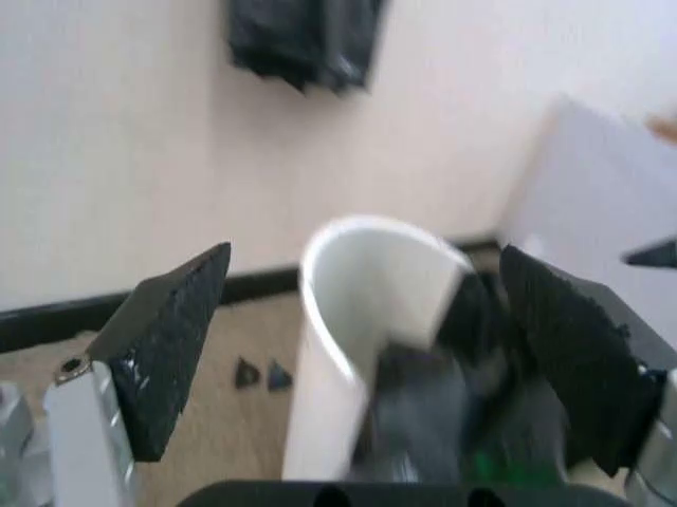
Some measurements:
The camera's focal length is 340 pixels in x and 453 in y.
- Give me the direct distance from the spot at pixel (371, 314) to the spot at pixel (449, 232). In m, please. Digits only.
= 0.614
- If you measured from the camera, would the spot at pixel (405, 220) or the spot at pixel (371, 314) be closer?
= spot at pixel (371, 314)
- What's the range from the camera to the spot at pixel (424, 88)? In m, please. Digits only.
= 0.707
- How much distance separates the camera from the spot at pixel (655, 440)? In m, please. Digits only.
= 0.071
